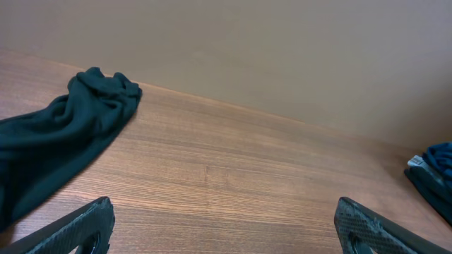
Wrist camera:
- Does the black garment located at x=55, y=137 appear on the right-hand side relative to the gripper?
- no
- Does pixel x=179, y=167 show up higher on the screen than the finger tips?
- yes
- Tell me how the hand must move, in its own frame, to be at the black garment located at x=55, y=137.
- left 209 millimetres, down 61 millimetres, forward 172 millimetres
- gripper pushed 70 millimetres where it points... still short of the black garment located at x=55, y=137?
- yes
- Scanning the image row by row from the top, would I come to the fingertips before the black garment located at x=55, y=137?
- no
